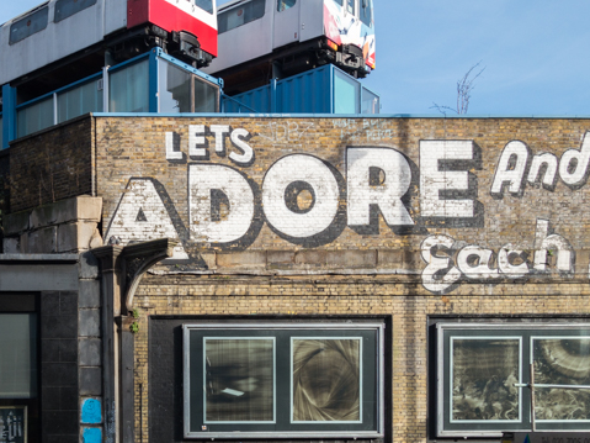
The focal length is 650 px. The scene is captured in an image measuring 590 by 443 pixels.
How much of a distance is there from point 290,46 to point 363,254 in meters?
11.1

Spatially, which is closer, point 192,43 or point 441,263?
point 441,263

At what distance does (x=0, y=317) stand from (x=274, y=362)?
5.31m

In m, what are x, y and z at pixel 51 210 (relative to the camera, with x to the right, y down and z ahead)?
(-4.82, -0.22, 12.61)

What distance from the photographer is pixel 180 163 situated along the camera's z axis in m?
12.6

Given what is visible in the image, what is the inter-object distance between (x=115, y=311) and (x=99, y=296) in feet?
1.45

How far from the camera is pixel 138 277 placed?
11848 mm

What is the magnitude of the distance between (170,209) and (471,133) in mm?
6046

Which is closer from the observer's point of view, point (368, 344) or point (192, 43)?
point (368, 344)

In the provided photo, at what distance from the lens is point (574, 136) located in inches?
522

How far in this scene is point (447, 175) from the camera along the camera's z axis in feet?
42.7

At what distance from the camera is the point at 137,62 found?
16928 millimetres

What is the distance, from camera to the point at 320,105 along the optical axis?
20.5 m

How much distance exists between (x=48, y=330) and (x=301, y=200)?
540cm

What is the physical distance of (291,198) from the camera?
12698 millimetres

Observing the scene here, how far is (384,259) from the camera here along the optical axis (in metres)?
12.7

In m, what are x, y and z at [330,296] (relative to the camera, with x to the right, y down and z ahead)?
(0.67, 1.43, 12.55)

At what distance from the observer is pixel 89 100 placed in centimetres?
1725

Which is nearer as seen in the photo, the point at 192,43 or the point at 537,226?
the point at 537,226

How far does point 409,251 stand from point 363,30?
12.8 metres

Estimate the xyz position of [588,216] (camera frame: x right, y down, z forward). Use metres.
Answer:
(5.65, -0.09, 13.13)
